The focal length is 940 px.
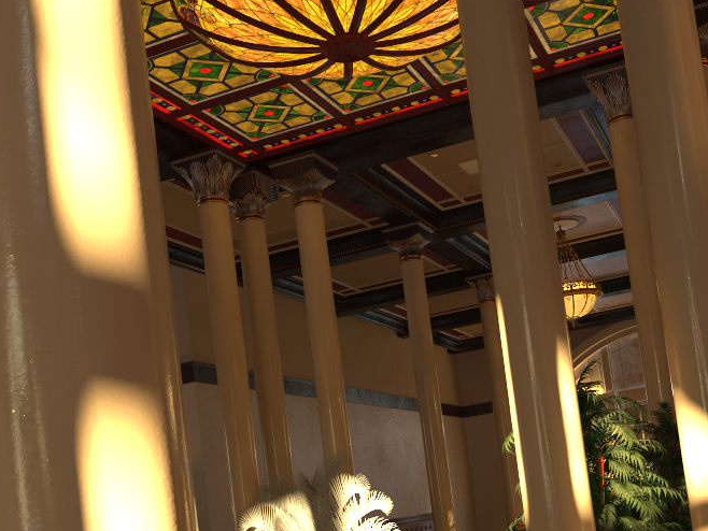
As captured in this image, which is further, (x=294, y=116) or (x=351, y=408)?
(x=351, y=408)

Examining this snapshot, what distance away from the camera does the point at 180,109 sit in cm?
1117

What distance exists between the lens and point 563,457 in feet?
14.7

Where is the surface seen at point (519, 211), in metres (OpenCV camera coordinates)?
(0.83, -0.27, 4.81)

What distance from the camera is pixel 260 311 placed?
11969 millimetres

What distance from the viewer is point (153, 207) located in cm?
169

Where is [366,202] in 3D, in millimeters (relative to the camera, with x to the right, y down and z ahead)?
(167, -876, 13909)

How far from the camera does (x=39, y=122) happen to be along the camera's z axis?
159 centimetres

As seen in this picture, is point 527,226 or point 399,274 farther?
point 399,274

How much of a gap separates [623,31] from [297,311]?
586 inches

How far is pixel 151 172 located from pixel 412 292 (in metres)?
13.2

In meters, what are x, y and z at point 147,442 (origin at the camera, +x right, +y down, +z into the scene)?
(-0.33, 0.28, 1.51)

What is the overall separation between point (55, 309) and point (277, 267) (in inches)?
606

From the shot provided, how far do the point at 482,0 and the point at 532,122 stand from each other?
2.23 feet

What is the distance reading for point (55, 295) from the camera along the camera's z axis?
4.97ft

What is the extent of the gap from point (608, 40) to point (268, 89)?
12.2ft

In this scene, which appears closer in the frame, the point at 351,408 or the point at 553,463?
the point at 553,463

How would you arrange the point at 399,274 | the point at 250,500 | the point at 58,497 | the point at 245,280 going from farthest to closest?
the point at 399,274
the point at 245,280
the point at 250,500
the point at 58,497

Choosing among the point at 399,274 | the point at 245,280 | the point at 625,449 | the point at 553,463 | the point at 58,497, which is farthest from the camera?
the point at 399,274

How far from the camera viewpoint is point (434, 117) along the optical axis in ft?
38.8

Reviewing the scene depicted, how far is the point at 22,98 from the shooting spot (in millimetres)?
1596

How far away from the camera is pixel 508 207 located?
4828mm

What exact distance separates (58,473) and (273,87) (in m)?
9.58
